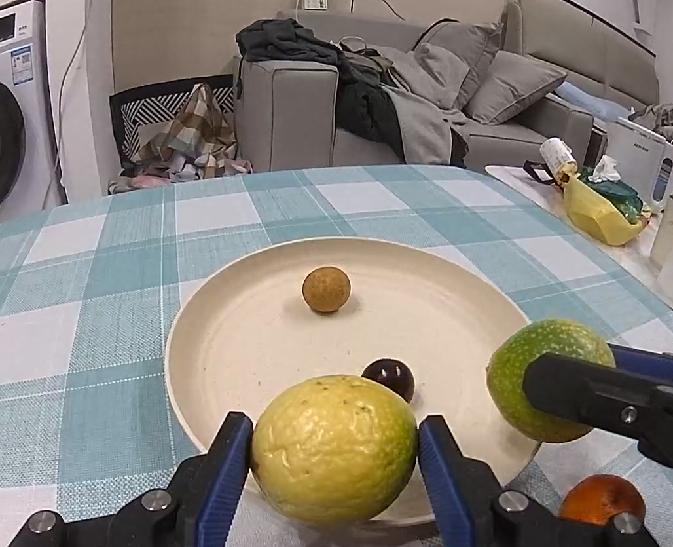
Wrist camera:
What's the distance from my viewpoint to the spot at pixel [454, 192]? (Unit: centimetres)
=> 45.8
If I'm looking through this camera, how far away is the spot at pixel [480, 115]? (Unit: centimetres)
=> 143.9
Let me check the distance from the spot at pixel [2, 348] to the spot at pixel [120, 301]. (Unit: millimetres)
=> 95
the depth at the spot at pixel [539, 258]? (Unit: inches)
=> 13.5
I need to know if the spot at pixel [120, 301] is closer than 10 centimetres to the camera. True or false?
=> False.
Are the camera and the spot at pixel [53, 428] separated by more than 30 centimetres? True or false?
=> False.
